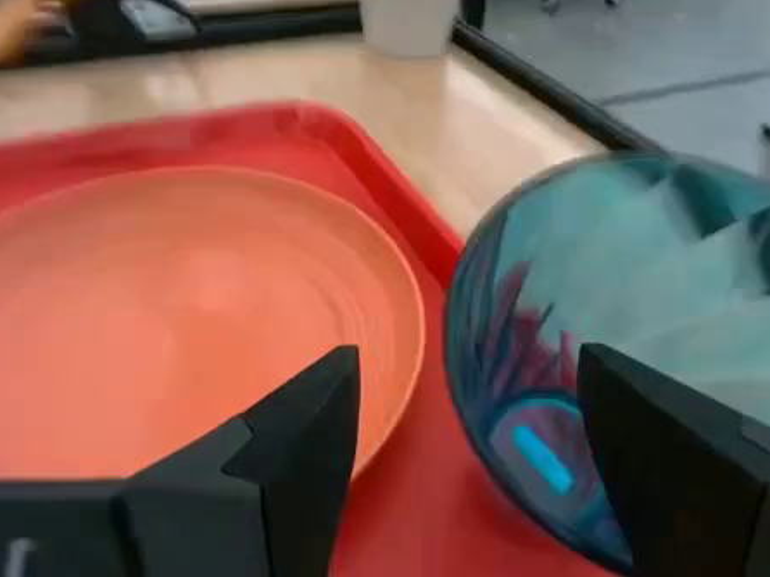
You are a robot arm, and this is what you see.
[INFO] the plate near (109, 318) distance (gripper tips): 25.1 cm.
[INFO] remaining stroke from the gripper tips to the tray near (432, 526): 8.3 cm.
[INFO] alignment offset from the gripper axis to the tray: Left by 0.2 cm, then down by 12.4 cm.
